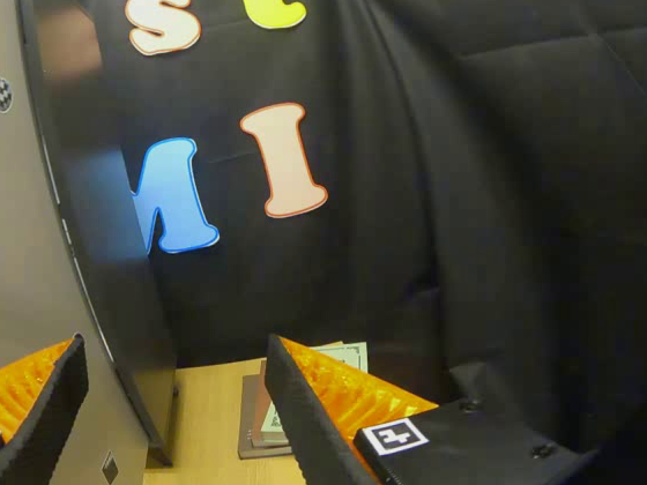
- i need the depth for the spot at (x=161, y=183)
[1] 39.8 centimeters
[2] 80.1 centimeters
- 2
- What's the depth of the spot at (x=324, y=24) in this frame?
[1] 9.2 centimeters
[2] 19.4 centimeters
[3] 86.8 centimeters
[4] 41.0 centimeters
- 3
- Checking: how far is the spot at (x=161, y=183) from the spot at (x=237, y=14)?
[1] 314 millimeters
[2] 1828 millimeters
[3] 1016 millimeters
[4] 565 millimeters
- 4
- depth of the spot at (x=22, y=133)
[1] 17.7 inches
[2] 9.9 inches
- 2
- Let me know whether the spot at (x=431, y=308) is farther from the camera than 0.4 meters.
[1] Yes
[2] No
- 1
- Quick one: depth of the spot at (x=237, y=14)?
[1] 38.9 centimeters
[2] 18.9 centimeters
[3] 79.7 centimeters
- 3
